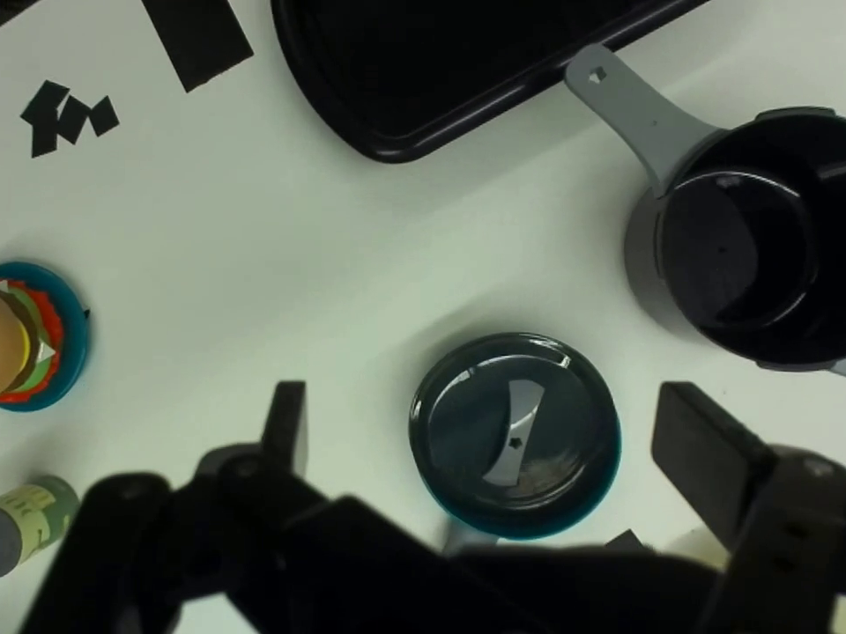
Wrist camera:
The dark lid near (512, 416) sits 36.3 centimetres from the camera.
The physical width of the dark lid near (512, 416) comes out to 11.2 centimetres.
